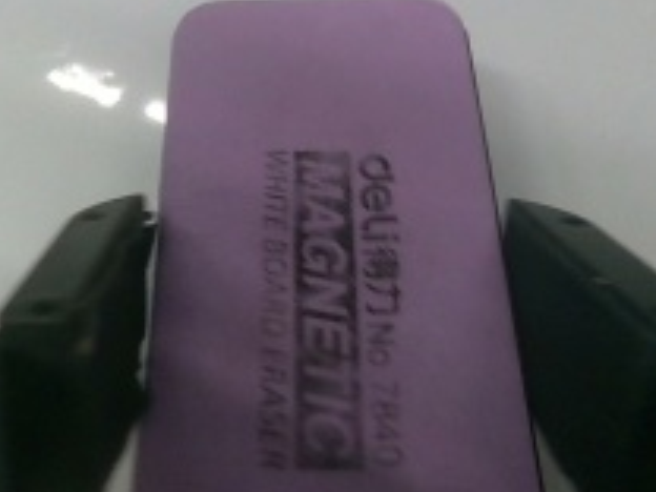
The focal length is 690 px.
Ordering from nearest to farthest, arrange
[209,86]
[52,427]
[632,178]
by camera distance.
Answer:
[52,427] → [209,86] → [632,178]

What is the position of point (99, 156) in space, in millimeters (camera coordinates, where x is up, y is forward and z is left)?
(20, 144, 50)

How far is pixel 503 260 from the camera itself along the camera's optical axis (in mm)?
90

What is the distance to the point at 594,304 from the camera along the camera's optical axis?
75mm

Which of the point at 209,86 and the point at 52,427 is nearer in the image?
the point at 52,427

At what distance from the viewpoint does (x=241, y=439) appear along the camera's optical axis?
0.08m

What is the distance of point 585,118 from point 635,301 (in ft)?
0.27

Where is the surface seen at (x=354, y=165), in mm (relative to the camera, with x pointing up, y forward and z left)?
(11, 93, -3)

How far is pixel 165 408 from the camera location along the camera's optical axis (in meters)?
0.08

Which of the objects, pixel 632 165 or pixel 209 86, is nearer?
pixel 209 86

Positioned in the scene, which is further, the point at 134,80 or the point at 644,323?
the point at 134,80

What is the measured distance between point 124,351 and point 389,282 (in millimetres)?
33

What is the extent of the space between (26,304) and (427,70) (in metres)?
0.06

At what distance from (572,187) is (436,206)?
60 mm

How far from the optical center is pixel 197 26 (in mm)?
101

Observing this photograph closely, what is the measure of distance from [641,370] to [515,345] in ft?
0.06

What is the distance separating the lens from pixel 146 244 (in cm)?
8.7

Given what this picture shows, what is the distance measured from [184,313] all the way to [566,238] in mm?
47

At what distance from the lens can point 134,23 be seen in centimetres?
15.6

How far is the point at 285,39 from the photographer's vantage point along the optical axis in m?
0.10

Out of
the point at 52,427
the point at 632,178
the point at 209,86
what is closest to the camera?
the point at 52,427

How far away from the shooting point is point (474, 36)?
0.15 m

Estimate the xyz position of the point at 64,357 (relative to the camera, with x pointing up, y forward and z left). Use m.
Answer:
(-0.011, 0.066, 0.026)
